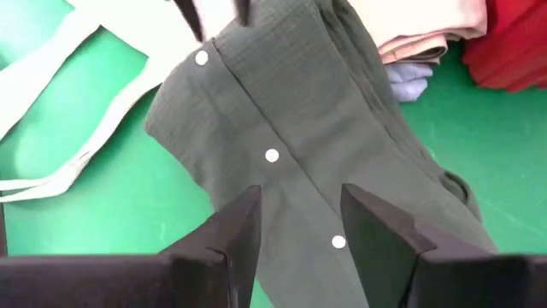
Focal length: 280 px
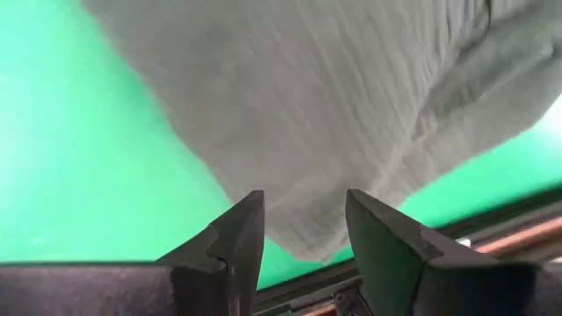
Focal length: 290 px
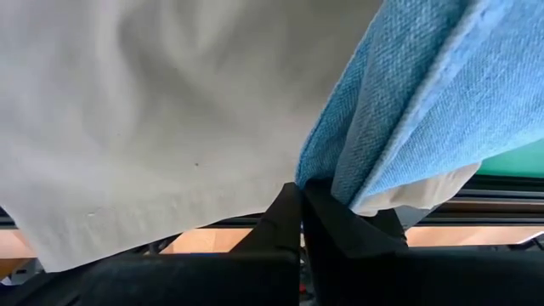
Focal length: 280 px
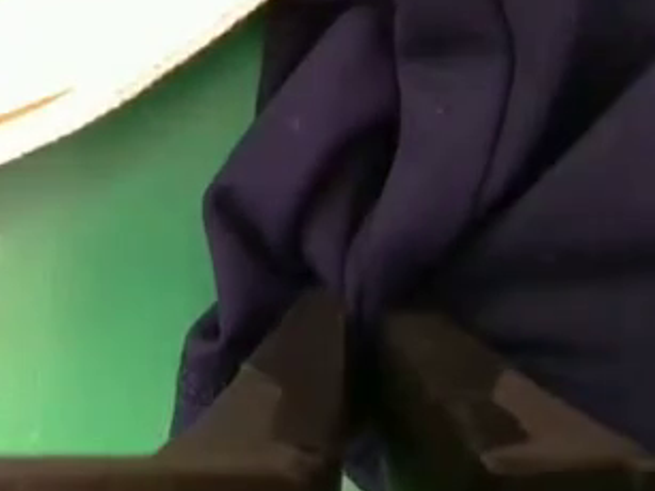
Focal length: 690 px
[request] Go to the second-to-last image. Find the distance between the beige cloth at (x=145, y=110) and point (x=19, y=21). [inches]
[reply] Looks like 2.5 inches.
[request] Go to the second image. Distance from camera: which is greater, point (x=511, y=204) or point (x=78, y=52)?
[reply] Point (x=511, y=204) lies farther out.
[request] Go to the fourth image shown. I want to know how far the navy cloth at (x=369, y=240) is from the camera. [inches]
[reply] The navy cloth at (x=369, y=240) sits about 3.8 inches away.
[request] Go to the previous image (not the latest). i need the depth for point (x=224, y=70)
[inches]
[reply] It's 5.7 inches away.
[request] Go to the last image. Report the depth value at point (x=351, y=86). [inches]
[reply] Roughly 3.7 inches.
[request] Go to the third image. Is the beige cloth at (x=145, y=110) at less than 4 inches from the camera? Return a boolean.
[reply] false
